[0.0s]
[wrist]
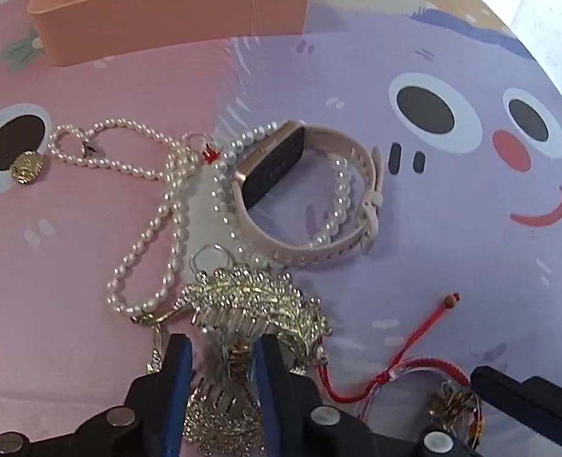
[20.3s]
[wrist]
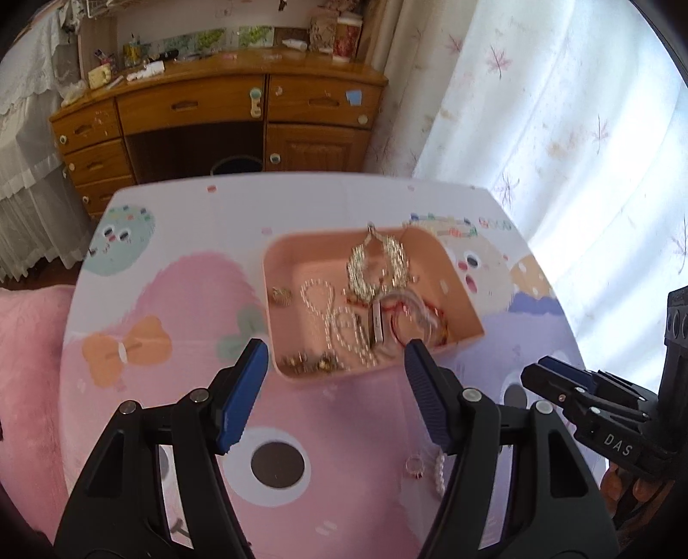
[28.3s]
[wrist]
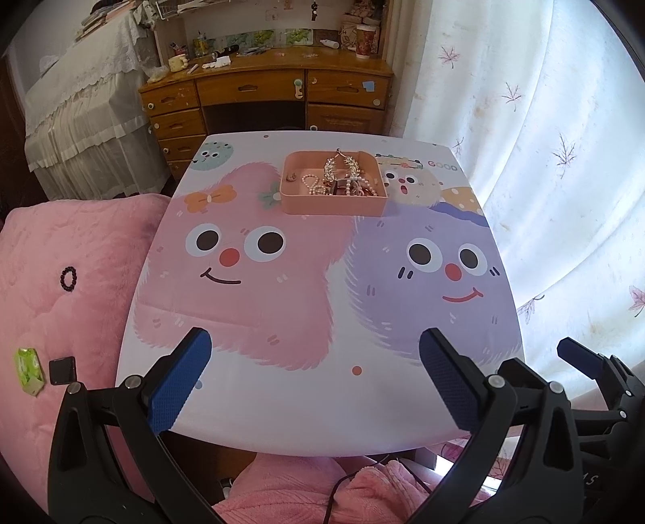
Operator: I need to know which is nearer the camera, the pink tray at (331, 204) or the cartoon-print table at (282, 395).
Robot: the cartoon-print table
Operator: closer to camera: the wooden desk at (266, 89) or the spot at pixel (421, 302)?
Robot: the spot at pixel (421, 302)
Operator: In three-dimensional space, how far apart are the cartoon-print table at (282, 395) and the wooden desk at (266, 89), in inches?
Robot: about 42.0 inches
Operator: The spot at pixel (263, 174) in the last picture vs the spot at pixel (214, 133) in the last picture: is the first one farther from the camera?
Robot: no
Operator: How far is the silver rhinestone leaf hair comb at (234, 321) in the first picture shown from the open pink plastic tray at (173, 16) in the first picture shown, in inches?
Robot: about 7.2 inches
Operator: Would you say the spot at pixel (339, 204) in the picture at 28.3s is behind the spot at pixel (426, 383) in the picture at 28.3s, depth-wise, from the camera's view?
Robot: yes
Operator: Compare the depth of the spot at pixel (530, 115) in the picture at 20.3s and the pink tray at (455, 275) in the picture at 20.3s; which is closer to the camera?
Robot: the pink tray at (455, 275) in the picture at 20.3s
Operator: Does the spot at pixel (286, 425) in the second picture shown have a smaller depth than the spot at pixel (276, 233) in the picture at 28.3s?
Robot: yes
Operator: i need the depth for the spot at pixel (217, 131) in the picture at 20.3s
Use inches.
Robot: about 35.8 inches
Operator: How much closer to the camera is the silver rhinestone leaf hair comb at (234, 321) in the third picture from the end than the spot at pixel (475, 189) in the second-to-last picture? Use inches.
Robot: 12.3 inches
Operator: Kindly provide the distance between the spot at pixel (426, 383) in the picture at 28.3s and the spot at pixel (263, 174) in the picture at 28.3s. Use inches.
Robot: about 18.8 inches
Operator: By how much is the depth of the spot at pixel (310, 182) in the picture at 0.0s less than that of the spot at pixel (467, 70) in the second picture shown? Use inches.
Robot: 6.3 inches
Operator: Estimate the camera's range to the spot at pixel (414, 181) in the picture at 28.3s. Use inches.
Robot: about 19.3 inches
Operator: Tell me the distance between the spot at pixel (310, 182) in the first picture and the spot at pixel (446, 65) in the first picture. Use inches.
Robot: about 6.5 inches
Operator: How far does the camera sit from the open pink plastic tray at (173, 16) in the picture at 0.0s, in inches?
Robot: about 7.8 inches
